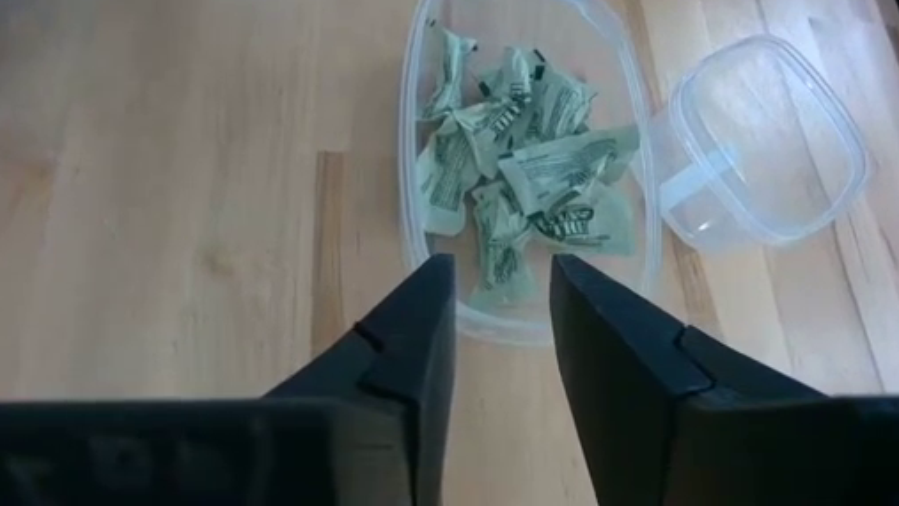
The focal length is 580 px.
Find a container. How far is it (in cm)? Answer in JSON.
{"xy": [761, 166], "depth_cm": 30.9}
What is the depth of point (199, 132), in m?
0.218
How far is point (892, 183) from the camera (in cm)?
34.0
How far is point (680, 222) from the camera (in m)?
0.263
